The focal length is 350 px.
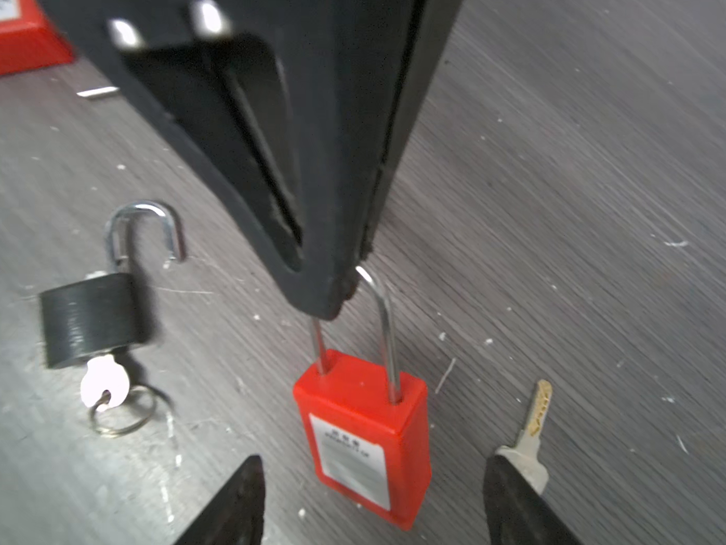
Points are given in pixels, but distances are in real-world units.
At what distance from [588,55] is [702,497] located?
21.4cm

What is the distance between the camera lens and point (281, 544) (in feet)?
0.447

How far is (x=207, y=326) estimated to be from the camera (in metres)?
0.153

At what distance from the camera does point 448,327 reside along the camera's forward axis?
156mm

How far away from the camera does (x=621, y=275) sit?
16.6 centimetres

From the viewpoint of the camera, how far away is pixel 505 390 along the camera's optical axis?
0.151m

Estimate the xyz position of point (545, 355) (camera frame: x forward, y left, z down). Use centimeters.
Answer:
(15.6, -8.3, 3.6)

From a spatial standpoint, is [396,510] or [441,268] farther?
[441,268]

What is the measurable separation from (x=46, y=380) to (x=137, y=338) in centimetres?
4.0

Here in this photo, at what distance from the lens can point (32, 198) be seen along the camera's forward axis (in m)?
0.162

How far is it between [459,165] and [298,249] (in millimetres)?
118

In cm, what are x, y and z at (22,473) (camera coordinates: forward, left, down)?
(13.9, 12.8, 7.1)

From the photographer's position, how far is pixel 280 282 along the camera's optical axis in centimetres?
9.2

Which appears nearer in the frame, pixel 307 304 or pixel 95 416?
pixel 307 304

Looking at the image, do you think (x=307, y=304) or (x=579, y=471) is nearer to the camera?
(x=307, y=304)

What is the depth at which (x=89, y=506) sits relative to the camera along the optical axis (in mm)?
137

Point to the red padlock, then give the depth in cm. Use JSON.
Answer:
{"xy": [365, 439], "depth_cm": 10.0}

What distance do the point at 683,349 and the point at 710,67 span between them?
0.162 meters
